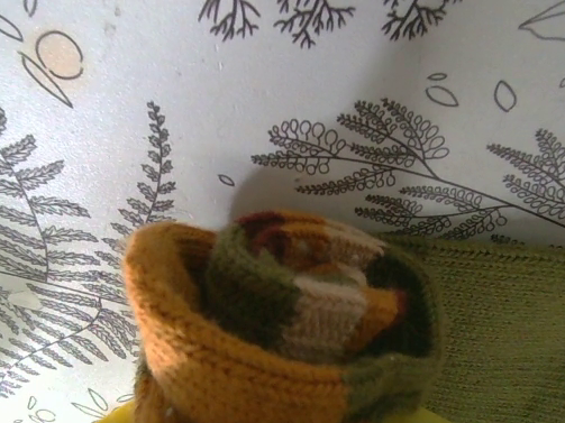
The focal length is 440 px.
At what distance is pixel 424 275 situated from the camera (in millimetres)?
82

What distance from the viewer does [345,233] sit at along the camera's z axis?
8.2cm

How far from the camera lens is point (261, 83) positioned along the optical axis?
72mm

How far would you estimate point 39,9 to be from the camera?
65 mm

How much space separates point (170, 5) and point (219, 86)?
0.014 m

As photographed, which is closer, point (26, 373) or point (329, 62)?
point (329, 62)

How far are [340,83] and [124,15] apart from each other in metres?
0.035

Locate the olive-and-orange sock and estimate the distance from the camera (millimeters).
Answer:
(283, 321), 65 millimeters

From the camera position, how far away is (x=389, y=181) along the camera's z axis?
0.269 feet

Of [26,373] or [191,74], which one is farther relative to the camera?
[26,373]

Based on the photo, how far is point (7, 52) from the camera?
68 mm

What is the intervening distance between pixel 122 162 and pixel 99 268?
0.027m

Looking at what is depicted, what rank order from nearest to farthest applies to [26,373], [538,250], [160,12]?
1. [160,12]
2. [538,250]
3. [26,373]

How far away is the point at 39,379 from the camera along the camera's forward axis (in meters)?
0.113

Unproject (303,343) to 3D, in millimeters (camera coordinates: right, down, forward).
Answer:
(3, 20, 65)

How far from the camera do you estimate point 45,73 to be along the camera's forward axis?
0.070 meters

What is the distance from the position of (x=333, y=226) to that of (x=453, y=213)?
24 mm

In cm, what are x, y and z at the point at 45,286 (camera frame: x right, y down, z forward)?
(-5.3, 1.7, 9.5)
